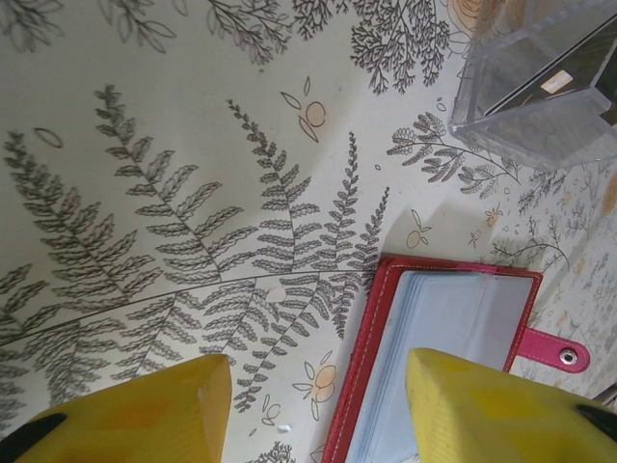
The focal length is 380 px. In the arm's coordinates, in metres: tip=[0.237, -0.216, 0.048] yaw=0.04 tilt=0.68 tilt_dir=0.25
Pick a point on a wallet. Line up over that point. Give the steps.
Wallet: pixel (468, 311)
Spot straight below the gripper: (251, 315)
Gap right in the picture ≈ 0.111 m
Gap up in the picture ≈ -0.034 m
Picture right, in the arm's axes = (cos(yaw), sin(yaw)) = (cos(0.04), sin(0.04)) = (0.999, 0.040)
Picture up, in the arm's axes = (-sin(yaw), cos(yaw)) = (-0.040, 0.999)
Move = gap right × picture right + gap up × picture up = 0.111 × (0.999, 0.040) + (-0.034) × (-0.040, 0.999) = (0.112, -0.030) m
Goal = tip + move = (0.237, -0.216) + (0.112, -0.030) = (0.349, -0.246) m
Distance to move = √(0.112² + (-0.030)²) = 0.116 m
Lined up to begin with (within 0.02 m)? 0.116 ≥ 0.02, so no
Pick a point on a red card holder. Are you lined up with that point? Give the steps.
Red card holder: pixel (566, 356)
Spot straight below the gripper: (251, 315)
Gap right in the picture ≈ 0.211 m
Gap up in the picture ≈ -0.099 m
Picture right, in the arm's axes = (cos(yaw), sin(yaw)) = (cos(0.04), sin(0.04)) = (0.999, 0.040)
Picture up, in the arm's axes = (-sin(yaw), cos(yaw)) = (-0.040, 0.999)
Move = gap right × picture right + gap up × picture up = 0.211 × (0.999, 0.040) + (-0.099) × (-0.040, 0.999) = (0.215, -0.090) m
Goal = tip + move = (0.237, -0.216) + (0.215, -0.090) = (0.452, -0.306) m
Distance to move = √(0.215² + (-0.090)²) = 0.233 m
Lined up (within 0.02 m)? 0.233 ≥ 0.02, so no
